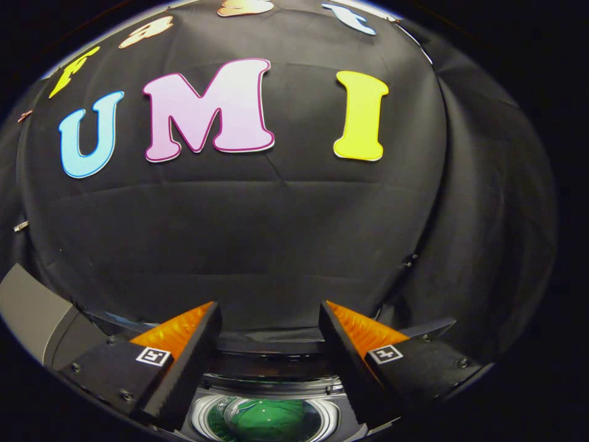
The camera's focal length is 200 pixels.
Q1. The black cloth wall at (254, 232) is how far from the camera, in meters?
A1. The black cloth wall at (254, 232) sits about 0.568m away.

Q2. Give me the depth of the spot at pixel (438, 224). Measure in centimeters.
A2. The depth is 59.0cm.

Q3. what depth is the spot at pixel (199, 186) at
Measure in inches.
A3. Roughly 19.2in from the viewpoint.

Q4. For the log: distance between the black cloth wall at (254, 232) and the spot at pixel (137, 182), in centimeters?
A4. Best guess: 40.0cm.

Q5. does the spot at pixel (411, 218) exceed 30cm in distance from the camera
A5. Yes

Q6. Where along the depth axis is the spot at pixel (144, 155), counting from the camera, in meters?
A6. About 0.417m.

